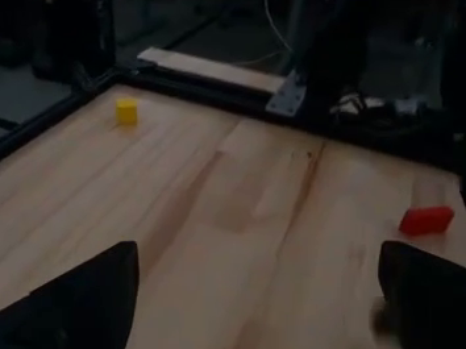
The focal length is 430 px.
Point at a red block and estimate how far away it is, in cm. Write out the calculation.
Location: (427, 220)
Edges: (400, 223), (452, 218)
Span in the image = sqrt((452 - 400)**2 + (223 - 218)**2) = 52 px
Actual span ~ 6.3 cm
Depth = focal length * actual span / span in the image = 430 * 6.3 / 52 = 52.1 cm
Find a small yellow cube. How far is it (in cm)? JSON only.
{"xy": [125, 104], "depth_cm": 66.7}
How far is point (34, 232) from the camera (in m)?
0.476
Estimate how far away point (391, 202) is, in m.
0.573
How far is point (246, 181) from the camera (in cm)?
58.4
